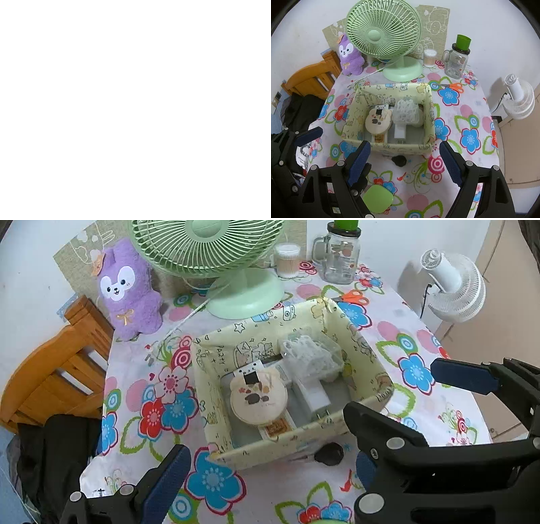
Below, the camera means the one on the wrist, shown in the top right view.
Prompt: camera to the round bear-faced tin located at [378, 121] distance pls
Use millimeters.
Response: 268 millimeters

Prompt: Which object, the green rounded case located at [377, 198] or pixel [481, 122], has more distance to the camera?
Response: Pixel [481, 122]

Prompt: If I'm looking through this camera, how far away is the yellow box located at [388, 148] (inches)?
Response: 7 inches

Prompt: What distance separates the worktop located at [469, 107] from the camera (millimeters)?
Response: 315 millimeters

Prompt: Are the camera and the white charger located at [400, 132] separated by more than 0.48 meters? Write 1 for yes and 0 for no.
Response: 0

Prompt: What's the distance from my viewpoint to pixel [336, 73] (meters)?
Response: 0.48 meters

